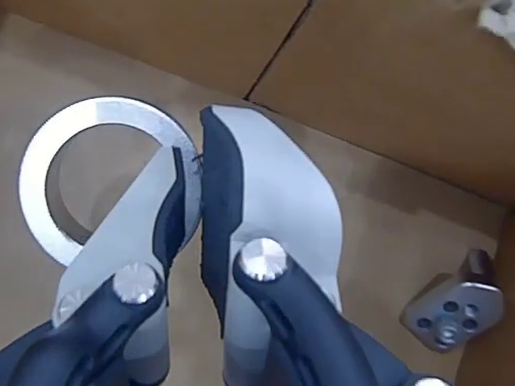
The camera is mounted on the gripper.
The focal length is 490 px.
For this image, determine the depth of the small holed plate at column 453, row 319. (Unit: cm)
21.8 cm from the camera.
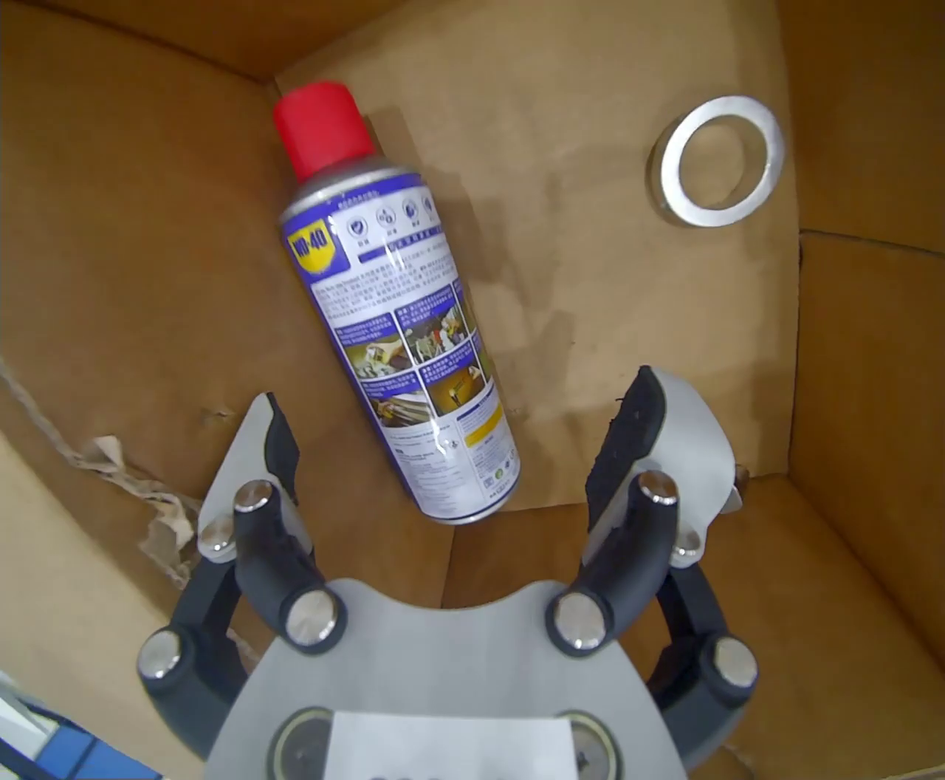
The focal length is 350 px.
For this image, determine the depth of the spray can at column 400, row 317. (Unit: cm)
13.7 cm from the camera.
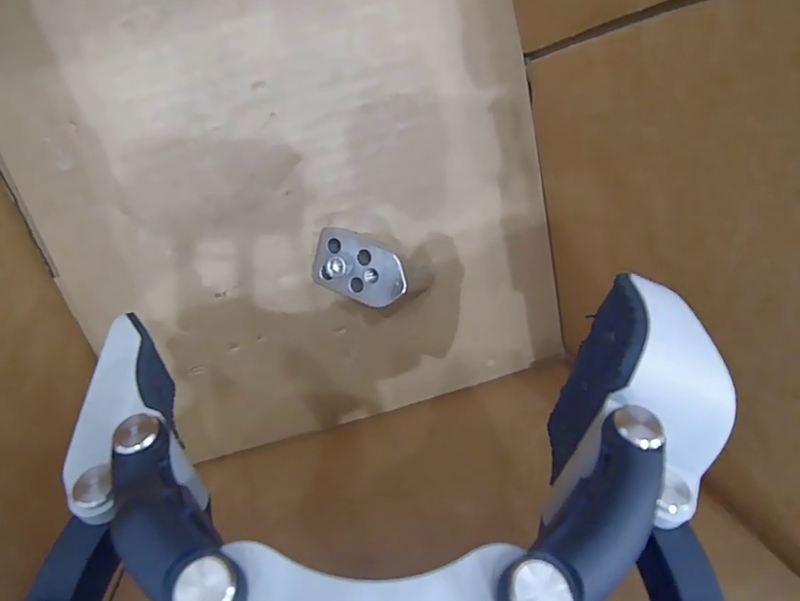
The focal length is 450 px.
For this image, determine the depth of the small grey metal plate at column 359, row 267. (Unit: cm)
18.3 cm from the camera.
